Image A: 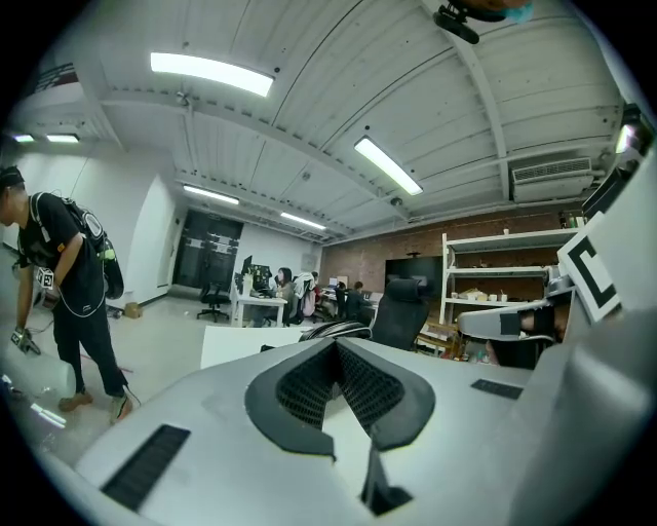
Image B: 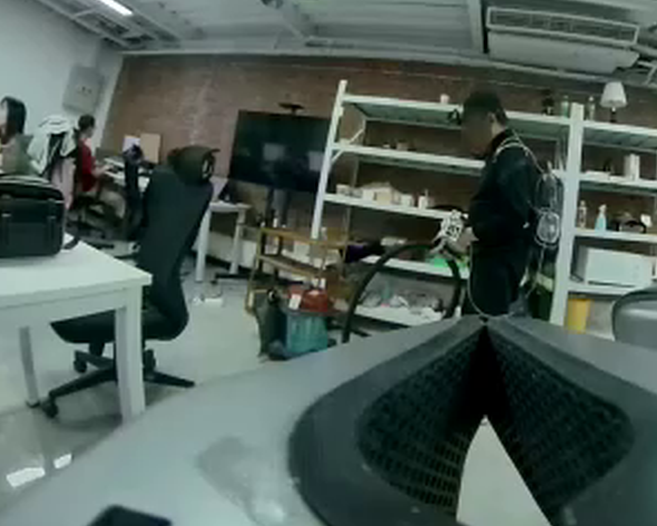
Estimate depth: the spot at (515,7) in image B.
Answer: 1.84m
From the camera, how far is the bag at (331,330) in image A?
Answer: 0.34m
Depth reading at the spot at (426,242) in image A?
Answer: 2.87m
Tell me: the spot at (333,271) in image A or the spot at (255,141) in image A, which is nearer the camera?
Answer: the spot at (255,141) in image A
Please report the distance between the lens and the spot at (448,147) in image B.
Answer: 2.88m
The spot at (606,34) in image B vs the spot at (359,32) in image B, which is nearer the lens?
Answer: the spot at (606,34) in image B
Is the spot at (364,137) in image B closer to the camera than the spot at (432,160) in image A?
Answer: no
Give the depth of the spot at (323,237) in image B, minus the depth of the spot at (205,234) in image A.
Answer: -0.55m
